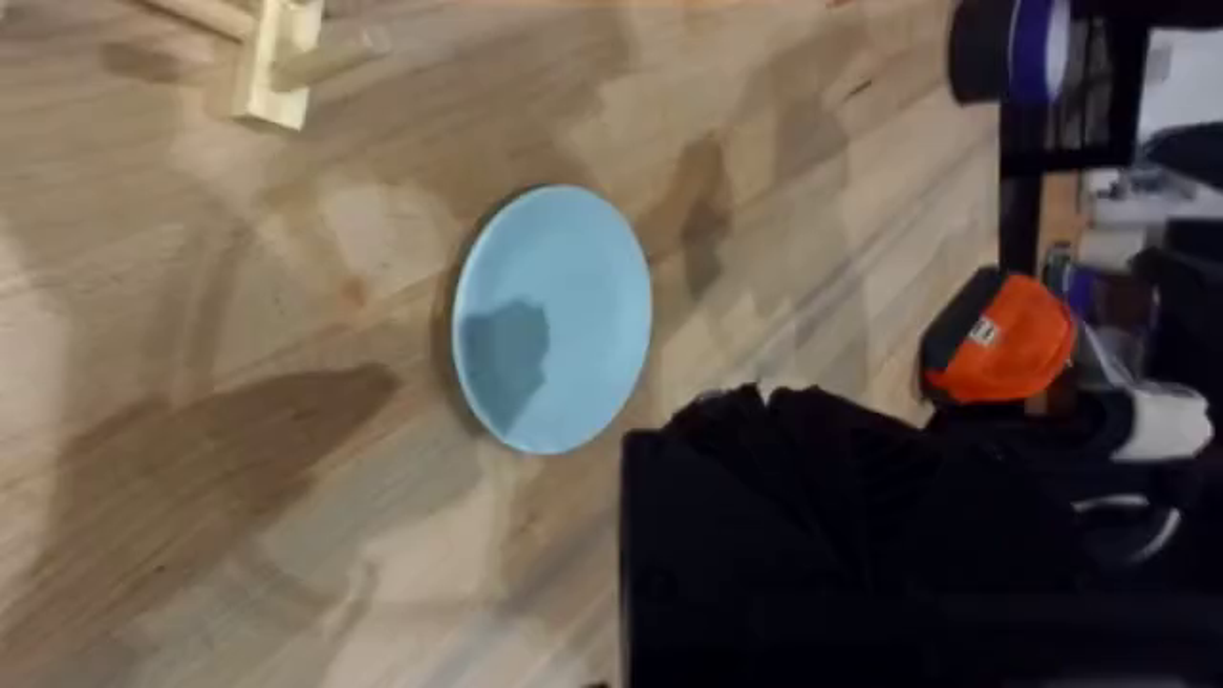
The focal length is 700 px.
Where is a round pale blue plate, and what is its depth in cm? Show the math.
Pixel: (549, 327)
Endpoints: (551, 188), (551, 453)
Apparent span = 453 - 188 = 265 px
Physical span ≈ 11.2 cm
Depth = focal length · physical span / apparent span = 700 · 11.2 / 265 = 29.6 cm
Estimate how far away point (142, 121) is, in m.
0.185
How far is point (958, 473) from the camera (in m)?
0.153
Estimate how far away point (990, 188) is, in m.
0.760
